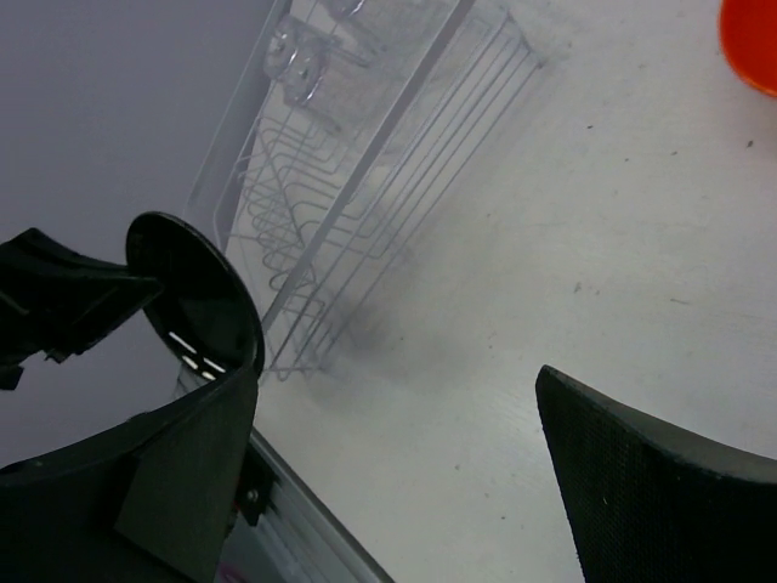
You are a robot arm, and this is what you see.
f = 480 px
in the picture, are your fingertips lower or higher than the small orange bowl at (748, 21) Lower.
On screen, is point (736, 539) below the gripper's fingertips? Yes.
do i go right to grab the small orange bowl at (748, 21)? Yes.
